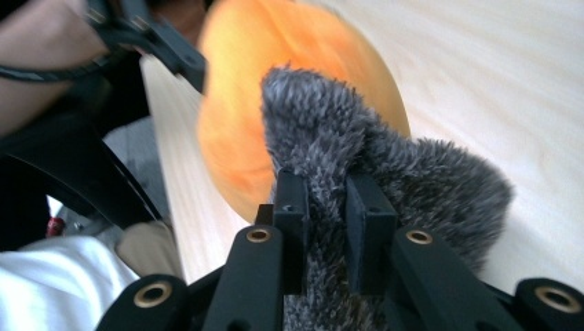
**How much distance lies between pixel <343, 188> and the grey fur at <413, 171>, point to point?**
Approx. 25 mm.

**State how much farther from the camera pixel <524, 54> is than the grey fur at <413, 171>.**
Approx. 147 mm.

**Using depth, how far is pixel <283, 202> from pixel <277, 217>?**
Approx. 6 mm.

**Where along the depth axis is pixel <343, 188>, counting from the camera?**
Approx. 89 mm.

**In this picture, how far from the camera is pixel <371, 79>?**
Approx. 119 mm.

